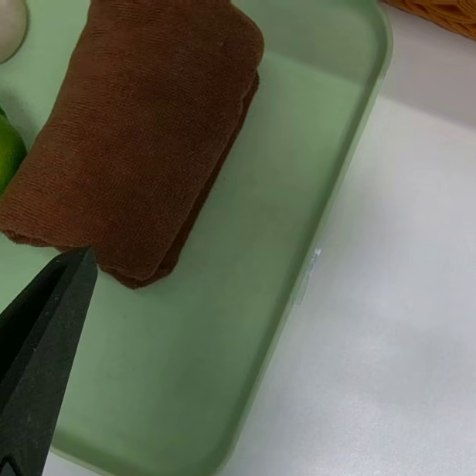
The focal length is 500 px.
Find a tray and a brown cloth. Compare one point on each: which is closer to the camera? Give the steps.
Tray: pixel (179, 334), depth ≈ 25.2 cm
Brown cloth: pixel (107, 192), depth ≈ 20.2 cm
Depths: 20.2 < 25.2
Closer to the camera: brown cloth
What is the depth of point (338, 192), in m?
0.252
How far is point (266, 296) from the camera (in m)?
0.251
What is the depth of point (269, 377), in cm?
25.0
